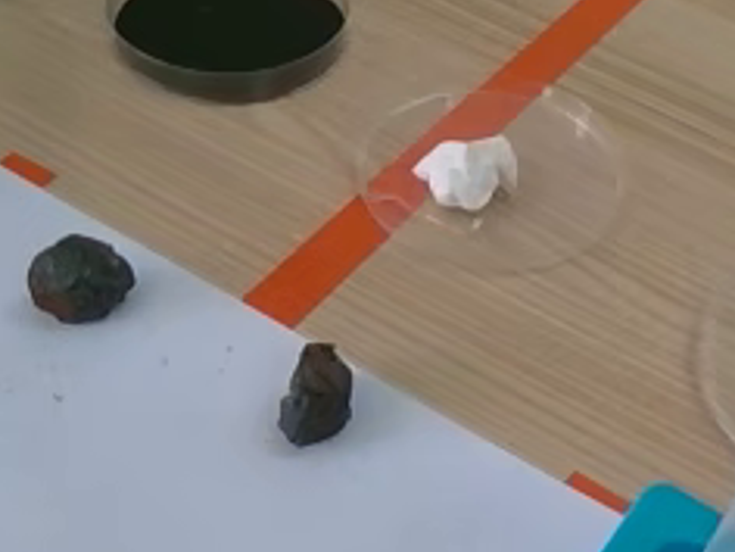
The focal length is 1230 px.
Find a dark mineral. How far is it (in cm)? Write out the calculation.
Position in the image: (76, 282)
Endpoints: (47, 311), (111, 247)
Apparent span = √((111 − 47)² + (311 − 247)²) = 91 px
Actual span ≈ 2.6 cm
Distance from the camera = focal length × actual span / apparent span = 1230 × 2.6 / 91 = 35.1 cm
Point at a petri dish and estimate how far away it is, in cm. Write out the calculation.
Position in the image: (562, 207)
Endpoints: (359, 186), (624, 177)
Apparent span = √((624 − 359)² + (186 − 177)²) = 265 px
Actual span ≈ 9.2 cm
Distance from the camera = focal length × actual span / apparent span = 1230 × 9.2 / 265 = 42.7 cm
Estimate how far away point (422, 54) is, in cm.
46.0
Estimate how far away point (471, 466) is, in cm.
34.5
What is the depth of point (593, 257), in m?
0.402
